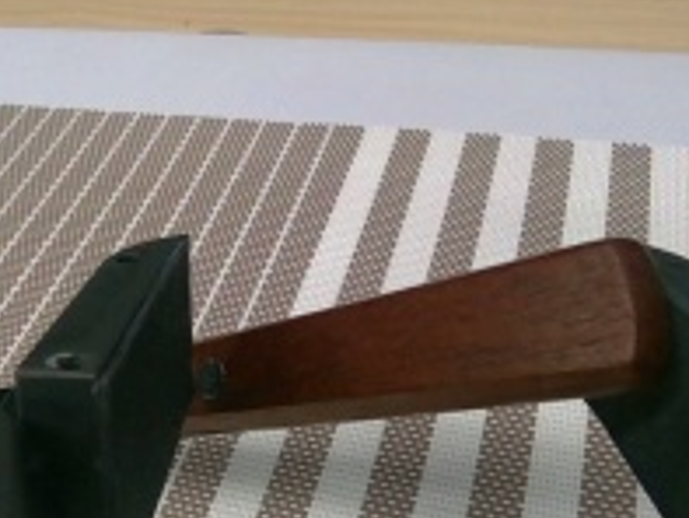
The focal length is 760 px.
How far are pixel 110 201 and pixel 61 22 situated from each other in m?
0.172

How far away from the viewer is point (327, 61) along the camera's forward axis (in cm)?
28.8

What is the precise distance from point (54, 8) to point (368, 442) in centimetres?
31.0

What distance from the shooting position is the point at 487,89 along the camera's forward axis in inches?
10.41

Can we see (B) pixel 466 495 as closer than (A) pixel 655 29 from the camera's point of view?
Yes

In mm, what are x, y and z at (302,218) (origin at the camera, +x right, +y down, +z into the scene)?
(-13, -12, 234)

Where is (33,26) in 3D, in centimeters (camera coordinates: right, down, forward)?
(-15.8, -11.8, 37.6)

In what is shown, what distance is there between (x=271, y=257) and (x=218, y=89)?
9.1 centimetres

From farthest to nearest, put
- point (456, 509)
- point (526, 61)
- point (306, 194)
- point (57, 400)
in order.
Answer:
point (526, 61) → point (306, 194) → point (456, 509) → point (57, 400)

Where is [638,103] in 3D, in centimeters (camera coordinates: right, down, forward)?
(9.6, -5.1, 24.9)

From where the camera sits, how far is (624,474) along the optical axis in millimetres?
170

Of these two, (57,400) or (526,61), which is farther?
(526,61)

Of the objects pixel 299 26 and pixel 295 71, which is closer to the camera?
pixel 295 71

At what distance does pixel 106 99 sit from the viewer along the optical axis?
29.0cm

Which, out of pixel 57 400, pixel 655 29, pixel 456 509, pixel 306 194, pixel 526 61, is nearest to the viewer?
pixel 57 400

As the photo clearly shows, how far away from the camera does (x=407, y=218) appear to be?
22.8cm

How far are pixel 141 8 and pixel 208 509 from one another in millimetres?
280

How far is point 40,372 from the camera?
6.8cm

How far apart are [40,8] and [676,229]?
0.329 meters

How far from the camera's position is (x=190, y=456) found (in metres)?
0.185

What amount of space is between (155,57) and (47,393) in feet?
0.857

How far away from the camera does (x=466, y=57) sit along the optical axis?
279 mm

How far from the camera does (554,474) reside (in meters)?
0.171
